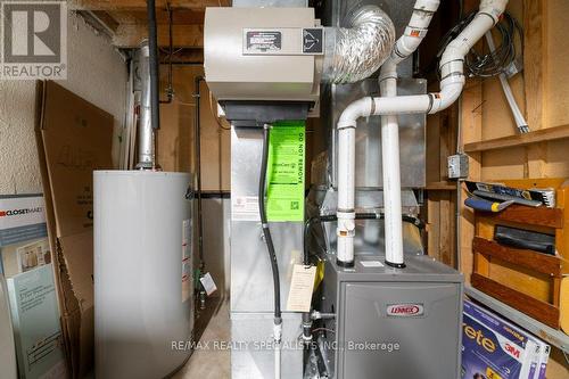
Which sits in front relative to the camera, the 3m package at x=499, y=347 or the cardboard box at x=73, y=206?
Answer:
Closer: the 3m package
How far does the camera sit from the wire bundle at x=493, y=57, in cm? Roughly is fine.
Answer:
Around 119 cm.
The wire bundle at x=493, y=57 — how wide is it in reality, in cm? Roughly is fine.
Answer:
Something like 35 cm.
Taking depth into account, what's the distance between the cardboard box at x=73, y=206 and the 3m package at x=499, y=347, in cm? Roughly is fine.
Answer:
Roughly 185 cm.
